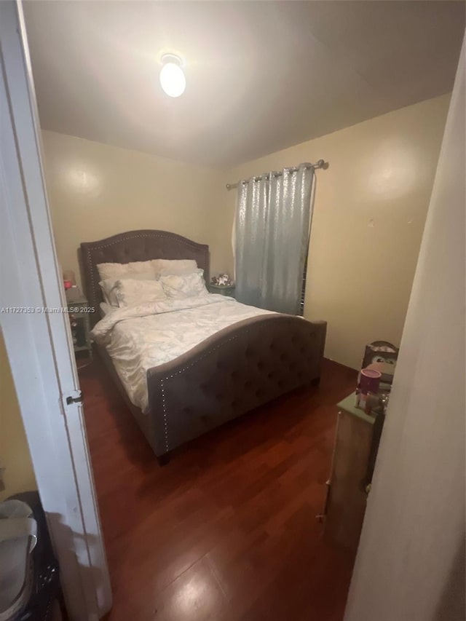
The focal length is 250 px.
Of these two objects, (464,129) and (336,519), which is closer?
(464,129)

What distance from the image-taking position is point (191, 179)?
11.1 feet

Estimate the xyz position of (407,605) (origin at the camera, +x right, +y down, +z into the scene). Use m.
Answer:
(0.32, 0.54, 0.46)

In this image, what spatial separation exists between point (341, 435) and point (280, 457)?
0.72 meters

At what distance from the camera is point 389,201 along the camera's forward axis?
217cm

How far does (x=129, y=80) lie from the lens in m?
1.61

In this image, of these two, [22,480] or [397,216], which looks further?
[397,216]

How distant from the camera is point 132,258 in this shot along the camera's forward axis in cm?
303

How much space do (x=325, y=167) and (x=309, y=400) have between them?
2.27 metres

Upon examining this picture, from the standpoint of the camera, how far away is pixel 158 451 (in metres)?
1.47

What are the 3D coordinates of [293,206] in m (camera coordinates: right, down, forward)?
(0.67, -1.14, 2.75)

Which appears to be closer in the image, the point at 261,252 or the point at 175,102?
the point at 175,102

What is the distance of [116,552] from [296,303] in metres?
2.51

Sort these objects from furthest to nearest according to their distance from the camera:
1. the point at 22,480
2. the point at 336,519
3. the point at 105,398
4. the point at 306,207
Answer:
1. the point at 306,207
2. the point at 105,398
3. the point at 336,519
4. the point at 22,480

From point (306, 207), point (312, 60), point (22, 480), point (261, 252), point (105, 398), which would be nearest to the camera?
point (22, 480)

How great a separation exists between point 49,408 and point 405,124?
9.41ft

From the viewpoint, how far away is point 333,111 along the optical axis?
2020 mm

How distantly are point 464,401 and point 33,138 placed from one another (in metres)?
0.92

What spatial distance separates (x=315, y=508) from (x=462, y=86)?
1.68m

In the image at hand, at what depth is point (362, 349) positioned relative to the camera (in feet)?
8.31

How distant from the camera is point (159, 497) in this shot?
135cm

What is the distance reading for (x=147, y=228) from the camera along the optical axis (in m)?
3.20

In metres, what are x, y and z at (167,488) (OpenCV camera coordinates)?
(-0.37, 0.99, 1.40)
